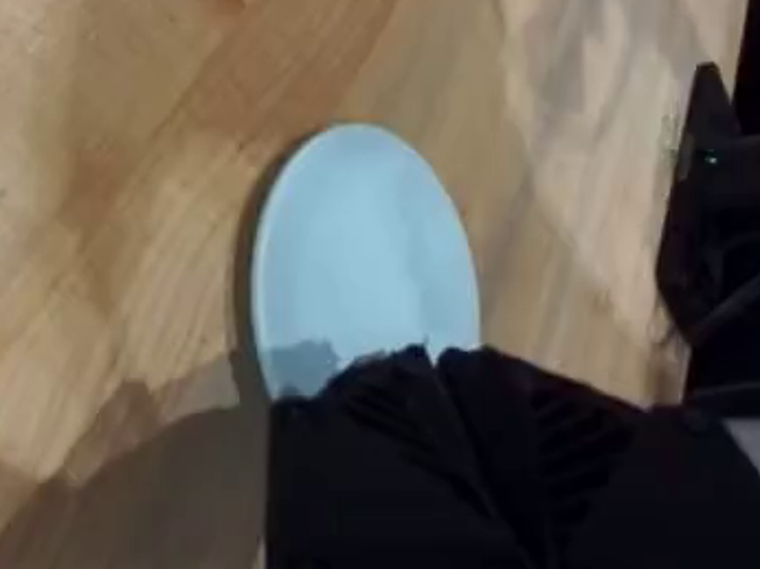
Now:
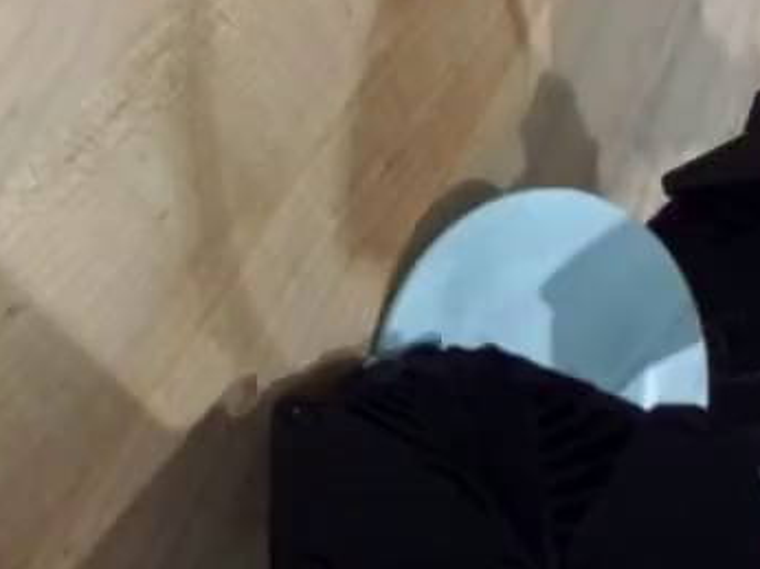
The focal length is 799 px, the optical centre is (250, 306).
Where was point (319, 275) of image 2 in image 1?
[179, 242]
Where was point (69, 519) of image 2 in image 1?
out of view
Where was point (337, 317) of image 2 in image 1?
[206, 279]
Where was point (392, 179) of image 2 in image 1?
[247, 157]
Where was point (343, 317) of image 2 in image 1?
[213, 279]
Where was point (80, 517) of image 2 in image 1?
out of view
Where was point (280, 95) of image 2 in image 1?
[108, 90]
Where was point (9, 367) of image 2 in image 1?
out of view
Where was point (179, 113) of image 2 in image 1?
[4, 108]
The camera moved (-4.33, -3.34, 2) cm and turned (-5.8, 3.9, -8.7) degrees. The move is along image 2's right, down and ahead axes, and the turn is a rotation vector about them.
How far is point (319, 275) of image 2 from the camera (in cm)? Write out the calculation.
Match in image 1: (179, 242)
Lens distortion: small
Corrected for the turn = (179, 242) rotated by (5.8, -3.9, 8.7) degrees = (140, 145)
Parallax in x = 140 - 319 = -179 px
Pixels from centre = 140 - 250 = -110 px
Depth = (focal length · move right - pixels from centre · move ahead) / parallax = (799 · (-4.33) - (-110) · 2) / (-179) = (-3459.67 - (-220)) / (-179) = -3239.67 / (-179) = 18.1 cm
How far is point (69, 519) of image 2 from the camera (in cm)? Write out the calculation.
Match in image 1: out of view, so can't triangulate
Estimated depth ≈ 13.3 cm
